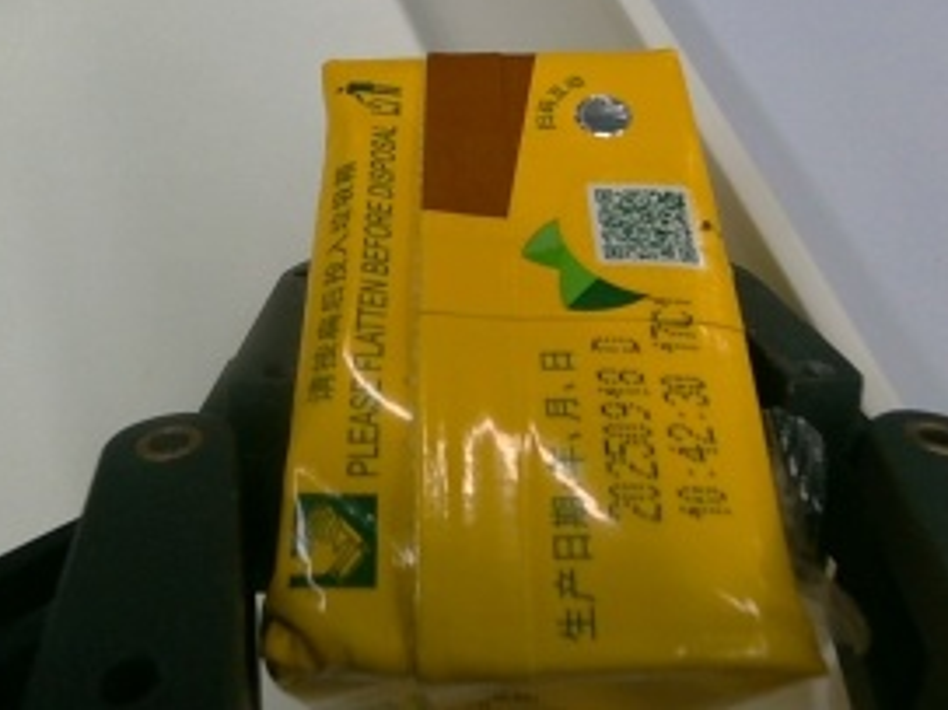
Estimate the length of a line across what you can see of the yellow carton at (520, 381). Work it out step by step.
Real span ≈ 4.4 cm
Endpoints: (299, 381), (750, 381)
Apparent span = 750 − 299 = 451 px
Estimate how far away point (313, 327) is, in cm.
7.9
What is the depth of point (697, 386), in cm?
7.3
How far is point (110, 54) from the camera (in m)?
0.218
